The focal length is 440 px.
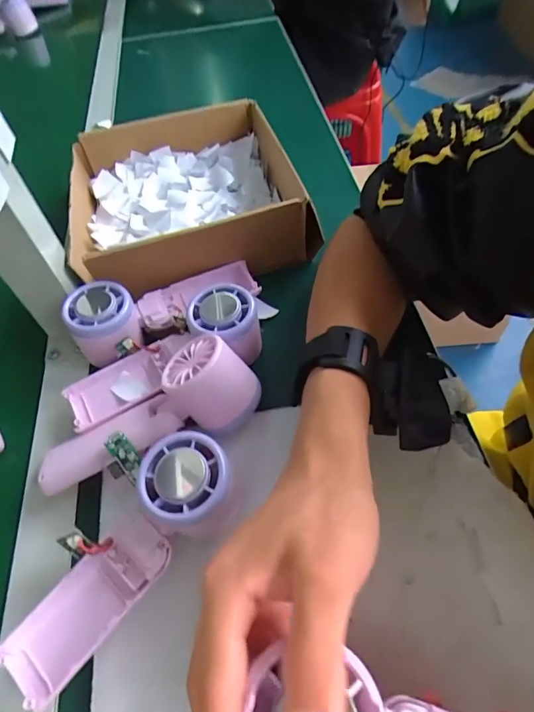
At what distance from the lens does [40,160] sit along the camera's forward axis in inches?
39.64

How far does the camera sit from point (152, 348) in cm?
36.3

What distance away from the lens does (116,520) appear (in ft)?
0.930

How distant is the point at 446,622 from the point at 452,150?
0.917 feet

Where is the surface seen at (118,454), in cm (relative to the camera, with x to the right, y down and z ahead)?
(-10.2, 6.7, 30.0)

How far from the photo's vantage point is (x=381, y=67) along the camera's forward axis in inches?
52.34

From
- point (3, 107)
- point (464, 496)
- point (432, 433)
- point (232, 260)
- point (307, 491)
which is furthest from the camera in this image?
point (3, 107)

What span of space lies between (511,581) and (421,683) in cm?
7.8

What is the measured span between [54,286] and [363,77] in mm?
1329

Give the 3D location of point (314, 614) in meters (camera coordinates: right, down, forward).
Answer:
(0.017, 0.094, 0.160)

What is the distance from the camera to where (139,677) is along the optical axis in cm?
25.2

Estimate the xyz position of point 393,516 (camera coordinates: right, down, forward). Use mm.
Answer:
(85, 108, 295)

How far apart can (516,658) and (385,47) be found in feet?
4.834

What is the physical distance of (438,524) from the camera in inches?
11.29

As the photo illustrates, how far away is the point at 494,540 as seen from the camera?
274 mm

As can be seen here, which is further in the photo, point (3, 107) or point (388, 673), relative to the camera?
point (3, 107)

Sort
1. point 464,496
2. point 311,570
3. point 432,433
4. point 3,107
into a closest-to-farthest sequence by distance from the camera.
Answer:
point 311,570
point 432,433
point 464,496
point 3,107

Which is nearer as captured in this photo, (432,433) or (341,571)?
(341,571)

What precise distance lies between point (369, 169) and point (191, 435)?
1091mm

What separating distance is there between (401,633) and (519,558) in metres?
0.084

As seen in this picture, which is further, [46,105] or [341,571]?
[46,105]

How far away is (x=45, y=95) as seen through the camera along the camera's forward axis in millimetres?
907

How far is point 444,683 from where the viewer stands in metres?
0.244
